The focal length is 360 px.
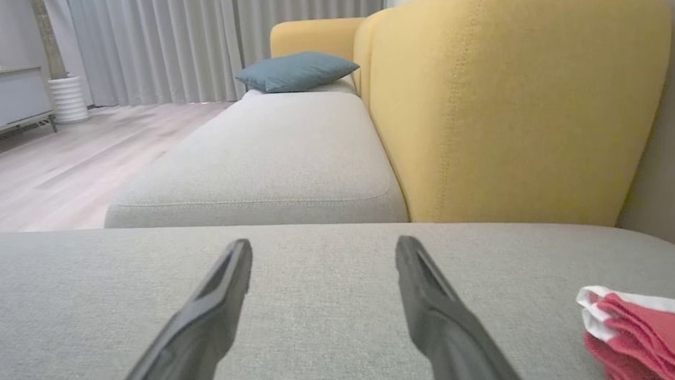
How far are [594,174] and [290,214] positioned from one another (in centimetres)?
46.2

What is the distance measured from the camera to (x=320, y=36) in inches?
107.51

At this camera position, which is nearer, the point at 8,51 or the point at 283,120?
the point at 283,120

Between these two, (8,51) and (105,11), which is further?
(105,11)

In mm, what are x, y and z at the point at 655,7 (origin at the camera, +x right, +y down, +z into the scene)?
(392, -225, 461)

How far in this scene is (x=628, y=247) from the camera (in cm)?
40.7

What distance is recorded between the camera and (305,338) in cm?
25.8

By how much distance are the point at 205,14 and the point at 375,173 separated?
11.452ft

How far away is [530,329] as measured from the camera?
0.270 meters

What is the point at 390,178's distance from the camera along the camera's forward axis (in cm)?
70.8

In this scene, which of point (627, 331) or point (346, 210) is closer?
point (627, 331)

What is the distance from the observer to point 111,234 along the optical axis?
440mm

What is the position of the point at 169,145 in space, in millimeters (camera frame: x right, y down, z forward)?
(-1071, -280, 2250)

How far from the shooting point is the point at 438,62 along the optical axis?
53.2cm

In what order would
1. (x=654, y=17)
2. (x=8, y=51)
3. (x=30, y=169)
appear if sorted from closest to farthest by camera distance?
1. (x=654, y=17)
2. (x=30, y=169)
3. (x=8, y=51)

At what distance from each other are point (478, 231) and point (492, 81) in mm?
202

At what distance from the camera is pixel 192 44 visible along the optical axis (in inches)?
140.85

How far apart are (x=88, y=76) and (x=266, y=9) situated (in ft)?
6.588

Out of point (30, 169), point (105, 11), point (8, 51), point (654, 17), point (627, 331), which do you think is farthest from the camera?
point (105, 11)

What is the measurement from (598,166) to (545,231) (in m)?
0.164

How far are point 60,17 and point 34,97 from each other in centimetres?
126.6

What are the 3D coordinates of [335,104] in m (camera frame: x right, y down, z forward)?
(-0.010, -0.305, 1.316)

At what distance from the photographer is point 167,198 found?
627 millimetres
